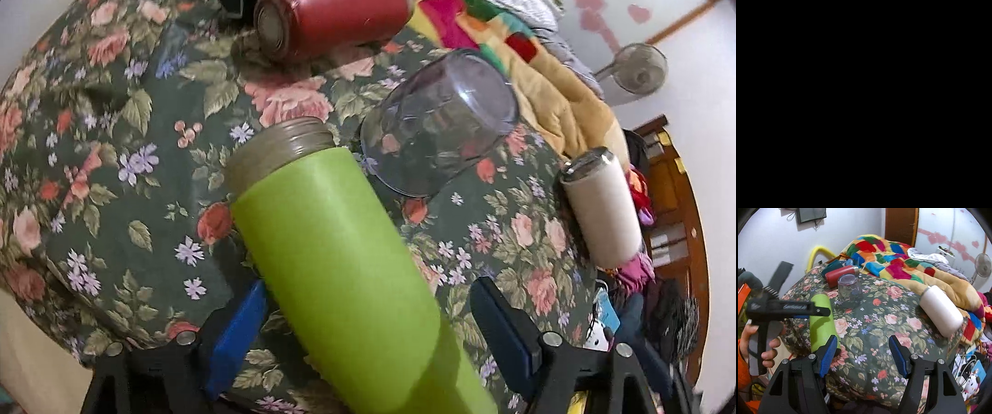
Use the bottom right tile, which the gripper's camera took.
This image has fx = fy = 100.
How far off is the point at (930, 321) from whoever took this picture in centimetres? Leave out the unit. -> 23.8
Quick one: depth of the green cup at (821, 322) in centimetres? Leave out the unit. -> 18.3
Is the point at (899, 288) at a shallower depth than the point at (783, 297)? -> yes
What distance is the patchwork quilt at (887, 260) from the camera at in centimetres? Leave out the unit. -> 68.6
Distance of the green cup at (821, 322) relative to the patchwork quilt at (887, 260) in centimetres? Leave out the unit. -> 72.4
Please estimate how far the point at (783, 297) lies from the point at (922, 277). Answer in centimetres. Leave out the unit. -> 87.3
